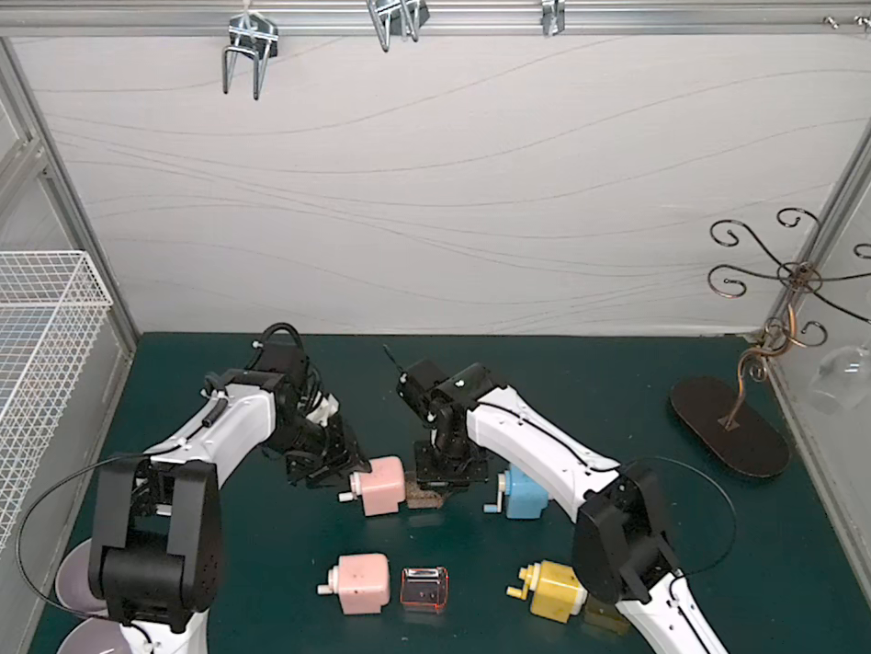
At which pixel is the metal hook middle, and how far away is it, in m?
(395, 8), 0.783 m
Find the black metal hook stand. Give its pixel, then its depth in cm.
(743, 435), 107.7 cm
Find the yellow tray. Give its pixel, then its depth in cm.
(599, 613), 90.4 cm
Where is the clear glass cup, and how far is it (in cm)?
(841, 376), 89.5 cm
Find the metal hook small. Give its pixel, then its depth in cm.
(553, 17), 79.6 cm
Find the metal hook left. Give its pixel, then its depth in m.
(253, 35), 0.799 m
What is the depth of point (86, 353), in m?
0.77
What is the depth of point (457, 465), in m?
0.87
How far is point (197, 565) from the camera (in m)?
0.54
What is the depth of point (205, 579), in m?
0.56
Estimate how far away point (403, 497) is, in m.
0.98
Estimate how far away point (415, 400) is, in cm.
87.1
